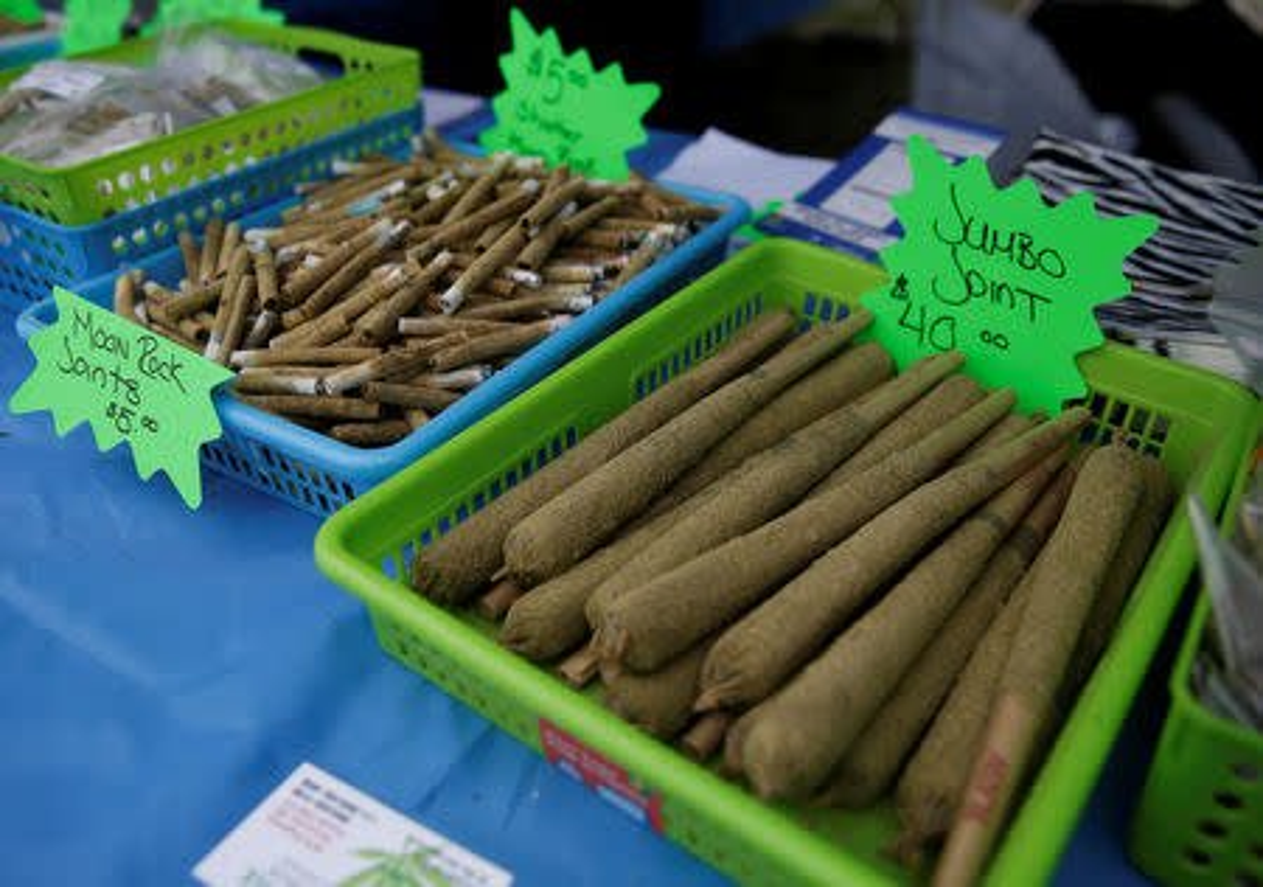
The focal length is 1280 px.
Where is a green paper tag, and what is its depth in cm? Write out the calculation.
Pixel: (1000, 279)
Edges: (891, 203), (1104, 338)
Size in the image = sqrt((1104 - 891)^2 + (338 - 203)^2) = 252 px
Physical size ≈ 10.8 cm
Depth = focal length * physical size / size in the image = 1280 * 10.8 / 252 = 54.9 cm
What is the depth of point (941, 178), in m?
0.54
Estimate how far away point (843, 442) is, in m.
0.51
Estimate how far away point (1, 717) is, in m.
0.47
